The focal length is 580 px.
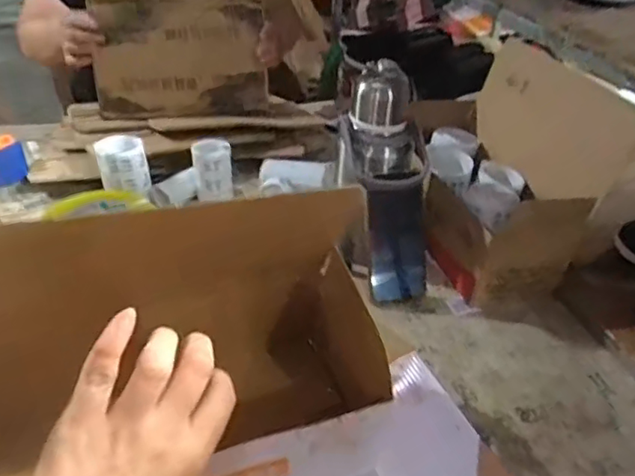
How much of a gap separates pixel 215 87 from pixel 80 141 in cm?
26.2

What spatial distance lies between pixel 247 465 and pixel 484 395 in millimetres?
327

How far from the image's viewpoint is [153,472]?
0.284 meters

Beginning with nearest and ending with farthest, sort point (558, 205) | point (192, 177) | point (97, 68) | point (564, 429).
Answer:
point (564, 429) < point (558, 205) < point (192, 177) < point (97, 68)

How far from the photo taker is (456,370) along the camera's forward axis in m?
0.665

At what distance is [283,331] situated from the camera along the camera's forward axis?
0.527m

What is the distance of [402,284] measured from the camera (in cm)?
72.1

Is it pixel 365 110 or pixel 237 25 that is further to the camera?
pixel 237 25

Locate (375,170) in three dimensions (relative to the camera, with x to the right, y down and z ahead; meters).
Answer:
(0.074, -0.086, 0.731)

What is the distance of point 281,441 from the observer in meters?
0.400

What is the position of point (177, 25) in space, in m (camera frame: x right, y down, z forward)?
(-0.252, -0.385, 1.056)

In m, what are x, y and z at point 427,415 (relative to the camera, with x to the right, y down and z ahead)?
(0.096, 0.156, 0.502)

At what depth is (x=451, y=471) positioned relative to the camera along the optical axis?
0.473 meters

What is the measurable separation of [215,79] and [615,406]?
85.9cm

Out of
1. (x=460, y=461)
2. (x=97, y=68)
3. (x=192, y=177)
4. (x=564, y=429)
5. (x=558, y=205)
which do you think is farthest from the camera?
(x=97, y=68)

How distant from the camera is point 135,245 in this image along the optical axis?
1.553 feet

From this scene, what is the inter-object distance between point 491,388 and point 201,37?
80.1 cm

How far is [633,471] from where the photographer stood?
56.5 centimetres

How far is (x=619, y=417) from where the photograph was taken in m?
0.626

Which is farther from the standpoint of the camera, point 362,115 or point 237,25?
point 237,25

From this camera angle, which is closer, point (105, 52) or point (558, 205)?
point (558, 205)

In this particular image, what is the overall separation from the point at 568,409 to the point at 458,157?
39.5cm

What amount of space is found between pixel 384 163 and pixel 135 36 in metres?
0.585
